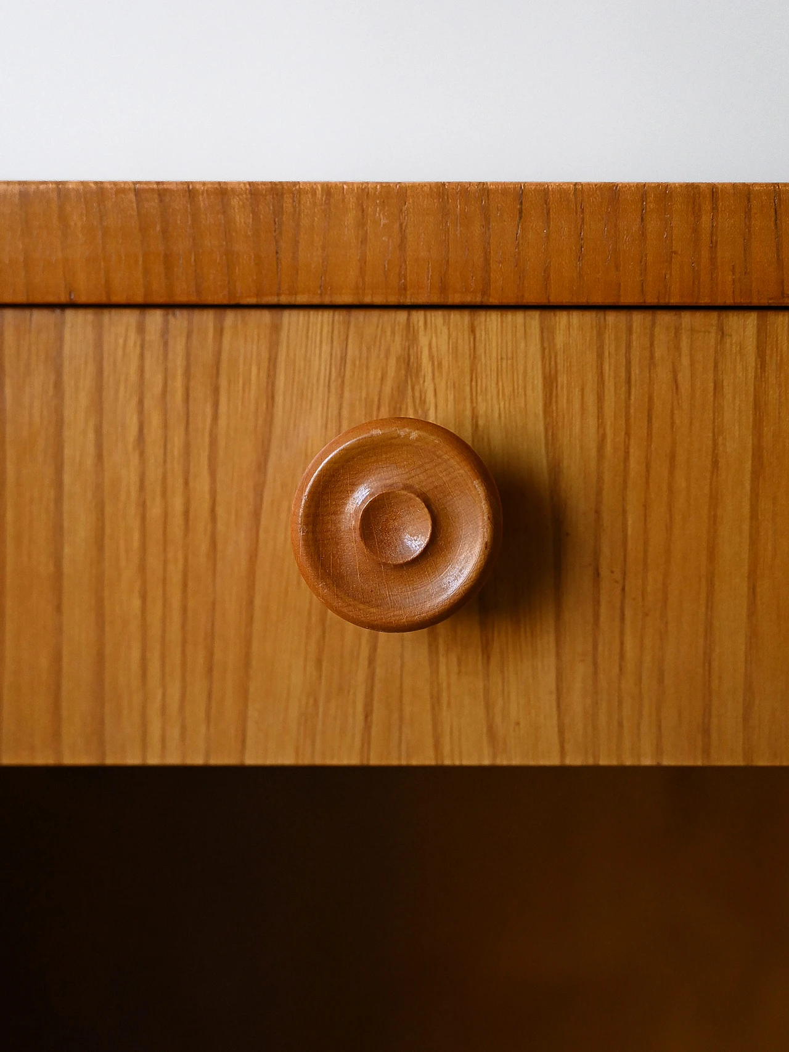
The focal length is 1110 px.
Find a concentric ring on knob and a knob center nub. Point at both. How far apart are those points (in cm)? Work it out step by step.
Concentric ring on knob: at (396, 524), depth ≈ 20.7 cm
Knob center nub: at (396, 526), depth ≈ 20.7 cm
Gap across the image ≈ 0.0 cm
Depth gap = 20.7 − 20.7 = 0.0 cm
Total distance = √(gap across the image² + depth gap²) = √(0.0² + 0.0²) = 0.0 cm
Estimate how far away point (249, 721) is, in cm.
23.0
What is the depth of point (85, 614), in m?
0.229
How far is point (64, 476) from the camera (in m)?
0.228
